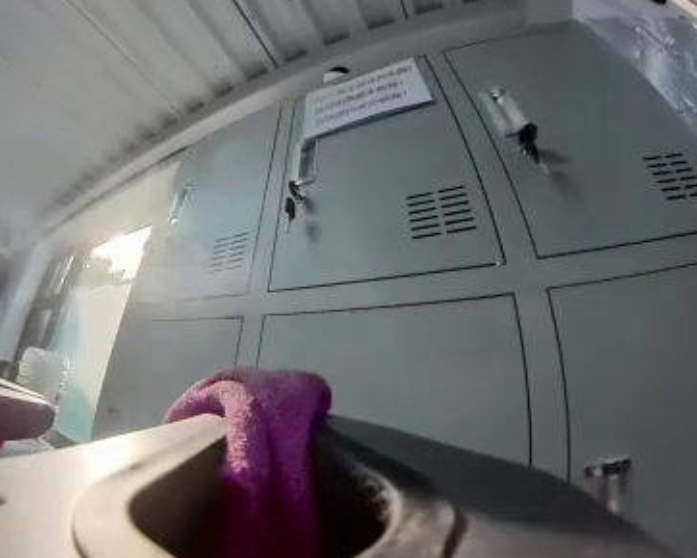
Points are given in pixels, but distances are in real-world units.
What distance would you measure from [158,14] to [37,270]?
346.1 centimetres

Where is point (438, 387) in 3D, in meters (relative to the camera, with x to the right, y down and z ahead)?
(0.079, 0.092, 0.249)

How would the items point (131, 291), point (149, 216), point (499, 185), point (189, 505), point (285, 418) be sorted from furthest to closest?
1. point (149, 216)
2. point (131, 291)
3. point (499, 185)
4. point (285, 418)
5. point (189, 505)

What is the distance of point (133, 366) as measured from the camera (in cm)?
36.2

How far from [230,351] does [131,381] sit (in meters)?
0.196

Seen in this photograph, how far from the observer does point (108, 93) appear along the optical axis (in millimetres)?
1257

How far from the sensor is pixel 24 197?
6.213ft

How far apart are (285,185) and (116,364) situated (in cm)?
41.0

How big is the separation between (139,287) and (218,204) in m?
0.215

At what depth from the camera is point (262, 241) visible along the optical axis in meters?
0.387

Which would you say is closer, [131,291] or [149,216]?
[131,291]

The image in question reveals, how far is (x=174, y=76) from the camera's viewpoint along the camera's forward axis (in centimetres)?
128.1

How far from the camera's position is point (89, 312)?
69.00 inches

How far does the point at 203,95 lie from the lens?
4.719ft

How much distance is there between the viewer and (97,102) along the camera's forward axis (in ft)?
4.221

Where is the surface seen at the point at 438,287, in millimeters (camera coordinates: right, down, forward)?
(87, 9, 287)

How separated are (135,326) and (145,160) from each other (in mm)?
1836

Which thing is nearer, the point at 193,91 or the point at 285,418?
the point at 285,418

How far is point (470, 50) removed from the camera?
42.9 centimetres

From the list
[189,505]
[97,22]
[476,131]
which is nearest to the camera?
[189,505]

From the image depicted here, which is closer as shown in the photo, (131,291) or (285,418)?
(285,418)

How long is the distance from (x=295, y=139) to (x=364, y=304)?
332 mm

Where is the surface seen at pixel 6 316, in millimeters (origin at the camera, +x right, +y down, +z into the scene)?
(-3761, 519, 1869)
